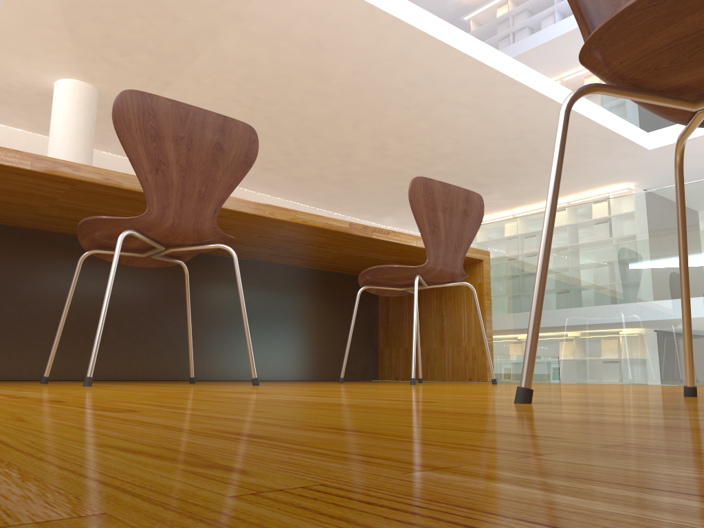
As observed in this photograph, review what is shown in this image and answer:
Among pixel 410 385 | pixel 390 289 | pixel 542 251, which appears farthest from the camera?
pixel 390 289

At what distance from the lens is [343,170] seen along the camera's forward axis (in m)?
8.69

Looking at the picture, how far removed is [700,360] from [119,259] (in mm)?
2033

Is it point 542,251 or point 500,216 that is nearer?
point 542,251

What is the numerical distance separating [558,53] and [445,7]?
3.66 metres

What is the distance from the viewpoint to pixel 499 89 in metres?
6.27

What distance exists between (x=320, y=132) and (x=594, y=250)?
536cm

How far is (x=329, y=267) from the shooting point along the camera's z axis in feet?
10.0

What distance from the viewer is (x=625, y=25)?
62 centimetres

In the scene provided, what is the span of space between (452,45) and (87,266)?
4271 millimetres

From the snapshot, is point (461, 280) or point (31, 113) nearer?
point (461, 280)

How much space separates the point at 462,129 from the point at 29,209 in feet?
19.3

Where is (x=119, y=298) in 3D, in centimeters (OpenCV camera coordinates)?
(-93, 14, 245)

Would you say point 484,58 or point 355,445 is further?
point 484,58

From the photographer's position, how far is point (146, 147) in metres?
1.45

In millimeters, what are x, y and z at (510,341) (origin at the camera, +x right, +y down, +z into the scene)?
(730, 356, 2807)

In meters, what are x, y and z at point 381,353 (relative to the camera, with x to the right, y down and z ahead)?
(0.16, 0.48, 3.28)

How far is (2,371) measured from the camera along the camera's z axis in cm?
216

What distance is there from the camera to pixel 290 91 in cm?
656

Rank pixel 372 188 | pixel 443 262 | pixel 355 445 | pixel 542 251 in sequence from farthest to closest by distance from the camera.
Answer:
pixel 372 188 → pixel 443 262 → pixel 542 251 → pixel 355 445

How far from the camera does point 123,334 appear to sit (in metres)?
2.44

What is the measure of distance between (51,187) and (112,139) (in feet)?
21.2

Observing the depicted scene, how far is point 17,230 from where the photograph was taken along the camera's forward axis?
2245 mm
